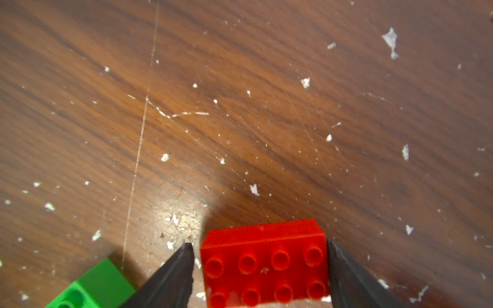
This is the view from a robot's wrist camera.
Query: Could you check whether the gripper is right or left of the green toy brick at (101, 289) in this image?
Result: right
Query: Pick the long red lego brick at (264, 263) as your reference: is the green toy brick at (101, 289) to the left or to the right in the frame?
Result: left
